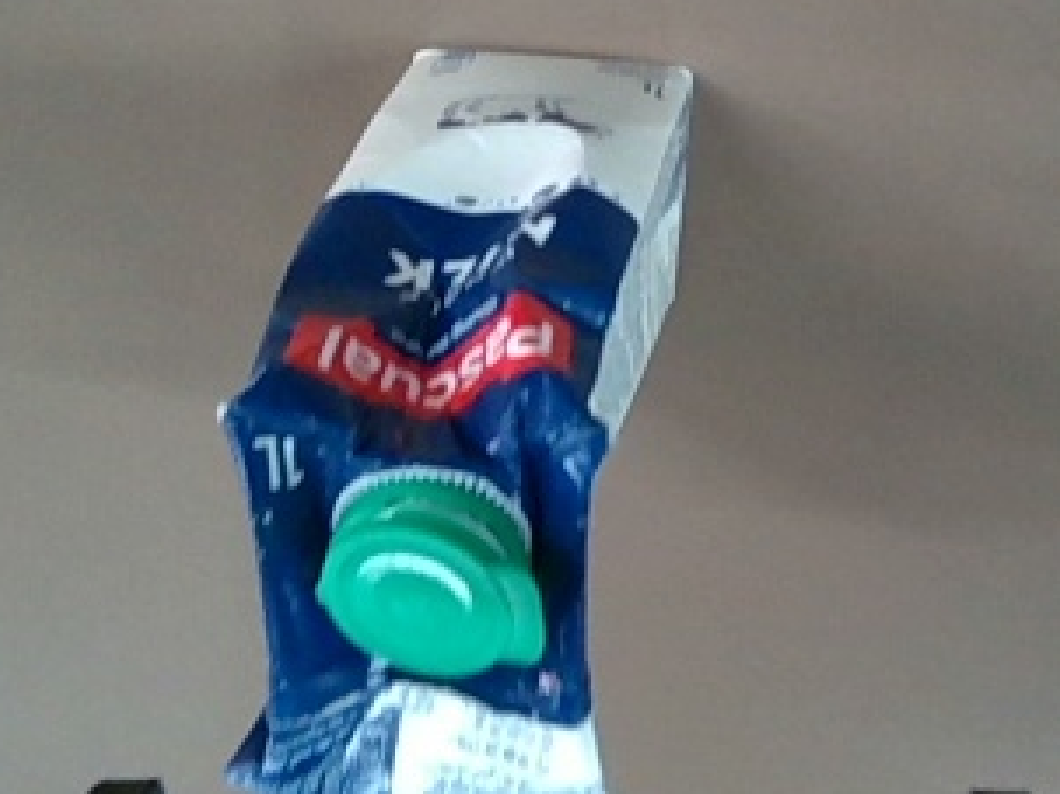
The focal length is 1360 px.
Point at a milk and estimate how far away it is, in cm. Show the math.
Location: (470, 501)
Edges: (230, 403), (604, 455)
Size in the image = √((604 - 230)² + (455 - 403)²) = 378 px
True size ≈ 5.6 cm
Depth = focal length × true size / size in the image = 1360 × 5.6 / 378 = 20.1 cm
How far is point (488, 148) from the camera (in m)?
0.28
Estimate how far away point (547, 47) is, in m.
0.36
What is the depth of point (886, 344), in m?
0.39
